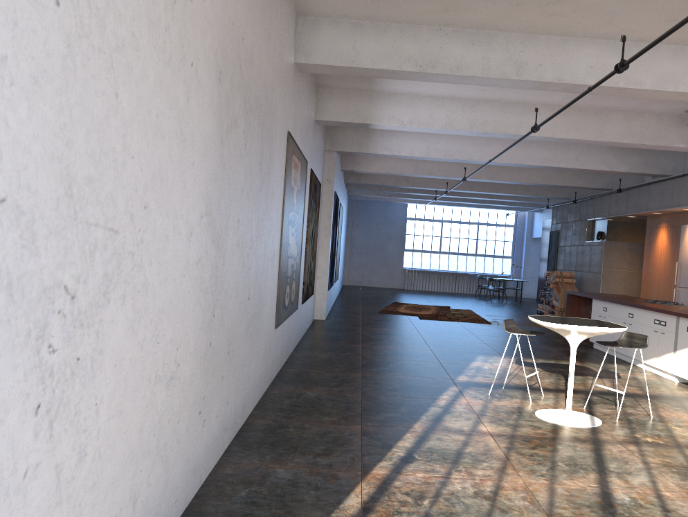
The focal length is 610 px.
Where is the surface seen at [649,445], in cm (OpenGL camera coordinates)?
(261, -159, -508)

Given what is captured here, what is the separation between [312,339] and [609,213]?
28.8 ft

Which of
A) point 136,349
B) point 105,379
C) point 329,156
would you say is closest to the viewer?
point 105,379

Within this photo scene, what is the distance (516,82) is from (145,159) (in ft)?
17.5

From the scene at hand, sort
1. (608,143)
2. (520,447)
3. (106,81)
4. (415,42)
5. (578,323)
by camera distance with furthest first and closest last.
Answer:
(608,143), (415,42), (578,323), (520,447), (106,81)

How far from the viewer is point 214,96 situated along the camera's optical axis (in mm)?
3431

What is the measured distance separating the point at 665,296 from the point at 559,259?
561 centimetres

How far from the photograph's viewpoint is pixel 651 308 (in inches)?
338

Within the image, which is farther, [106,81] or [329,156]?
[329,156]

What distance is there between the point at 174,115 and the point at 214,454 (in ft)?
7.58

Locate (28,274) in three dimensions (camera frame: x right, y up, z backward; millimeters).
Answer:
(-826, -41, -1645)

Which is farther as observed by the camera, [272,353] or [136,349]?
[272,353]

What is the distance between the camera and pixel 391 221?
25580 mm

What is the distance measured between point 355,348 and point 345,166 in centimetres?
720

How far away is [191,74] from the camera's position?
298 cm

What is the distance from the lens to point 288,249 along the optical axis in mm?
7275

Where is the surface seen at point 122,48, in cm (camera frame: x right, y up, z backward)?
(-76, 72, -215)

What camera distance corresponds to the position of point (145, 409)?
2623 millimetres

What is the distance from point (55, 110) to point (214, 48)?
5.87 ft

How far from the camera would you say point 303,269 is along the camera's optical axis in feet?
31.1

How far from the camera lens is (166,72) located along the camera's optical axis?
8.60 feet

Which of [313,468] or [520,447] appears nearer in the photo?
[313,468]

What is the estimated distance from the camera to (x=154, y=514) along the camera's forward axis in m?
2.84
